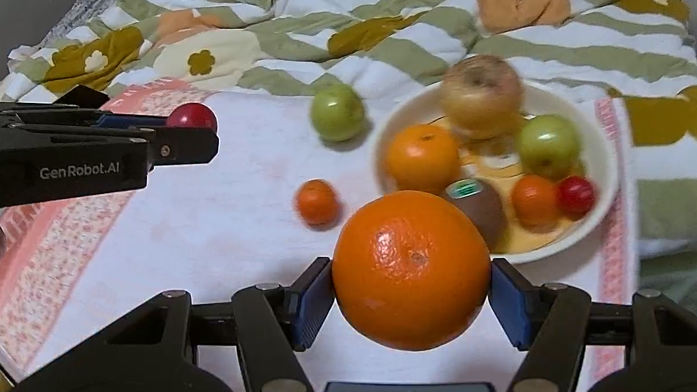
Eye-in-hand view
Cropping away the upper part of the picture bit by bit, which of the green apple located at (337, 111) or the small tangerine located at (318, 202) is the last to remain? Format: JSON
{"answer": "the small tangerine"}
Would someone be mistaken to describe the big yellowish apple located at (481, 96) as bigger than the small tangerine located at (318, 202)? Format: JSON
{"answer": "no"}
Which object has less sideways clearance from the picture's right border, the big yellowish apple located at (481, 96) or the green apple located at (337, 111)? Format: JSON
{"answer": "the big yellowish apple"}
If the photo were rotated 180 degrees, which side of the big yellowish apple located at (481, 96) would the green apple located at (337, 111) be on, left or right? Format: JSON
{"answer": "right"}
